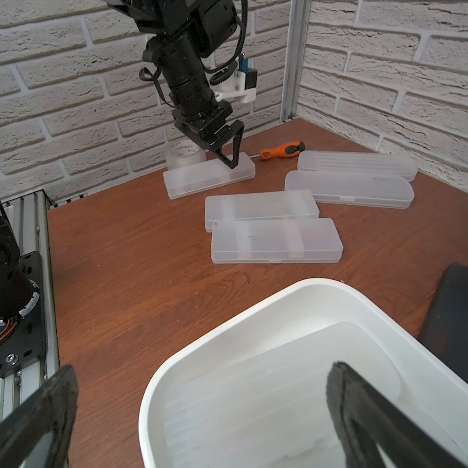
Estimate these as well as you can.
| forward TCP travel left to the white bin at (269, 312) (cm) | 15.7 |
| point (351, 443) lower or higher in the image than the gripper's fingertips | lower |
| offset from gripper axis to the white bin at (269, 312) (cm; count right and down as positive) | 6.9, 11.6 |
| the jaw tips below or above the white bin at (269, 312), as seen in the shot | below |
